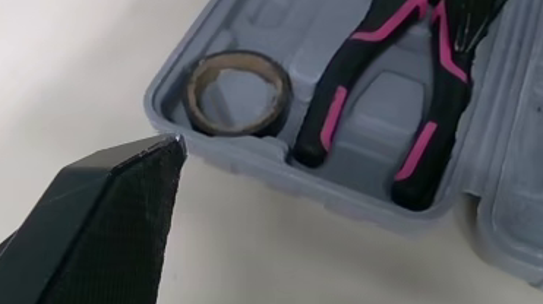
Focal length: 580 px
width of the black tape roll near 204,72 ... 4.2 centimetres
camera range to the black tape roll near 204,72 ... 23.4 centimetres
